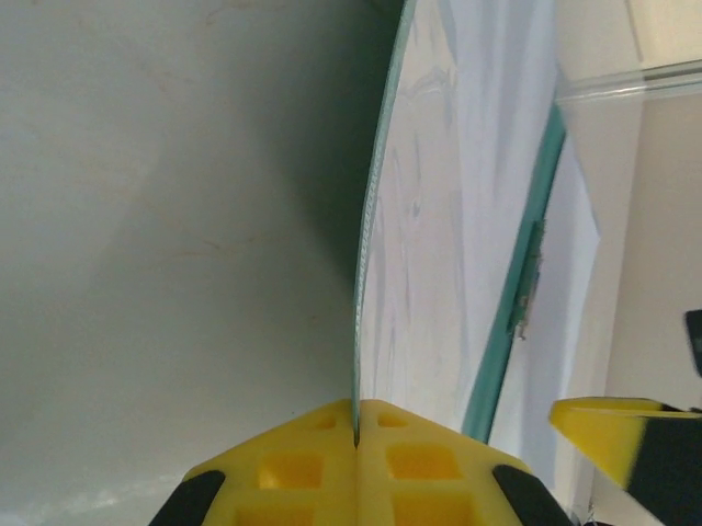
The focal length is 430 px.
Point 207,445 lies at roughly 5.2 inches from the camera.
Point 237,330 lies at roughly 5.4 inches from the camera.
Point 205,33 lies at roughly 4.7 inches from the camera.
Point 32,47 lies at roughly 3.6 inches from the camera.
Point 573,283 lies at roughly 18.1 inches from the camera.
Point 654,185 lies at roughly 28.2 inches from the camera.
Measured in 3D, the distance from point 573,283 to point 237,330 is 16.7 inches.
